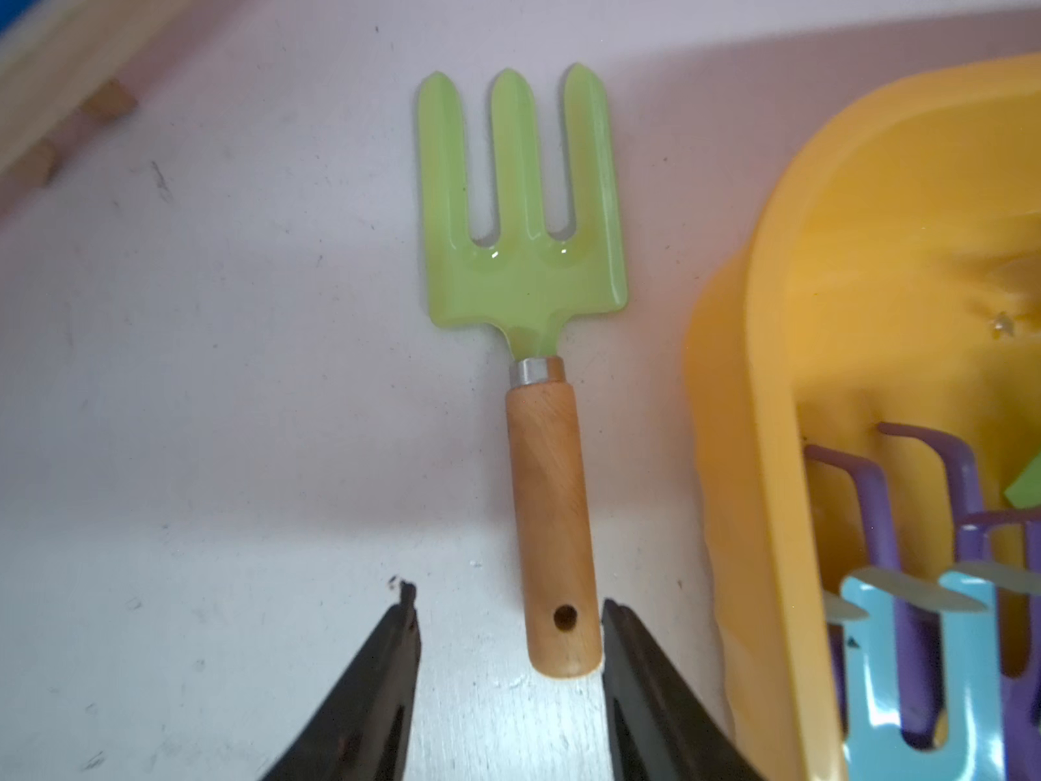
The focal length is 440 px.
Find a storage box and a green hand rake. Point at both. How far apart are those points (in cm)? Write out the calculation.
Storage box: at (770, 379), depth ≈ 8.6 cm
Green hand rake: at (542, 438), depth ≈ 13.0 cm
Offset in the image plane ≈ 4.4 cm
Depth offset = 13.0 − 8.6 = 4.4 cm
Straight-line distance = √(offset in the image plane² + depth offset²) = √(4.4² + 4.4²) = 6.2 cm
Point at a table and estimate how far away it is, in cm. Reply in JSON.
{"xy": [149, 473], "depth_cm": 14.7}
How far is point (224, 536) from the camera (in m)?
0.146
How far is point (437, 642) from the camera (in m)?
0.146
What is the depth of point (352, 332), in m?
0.152
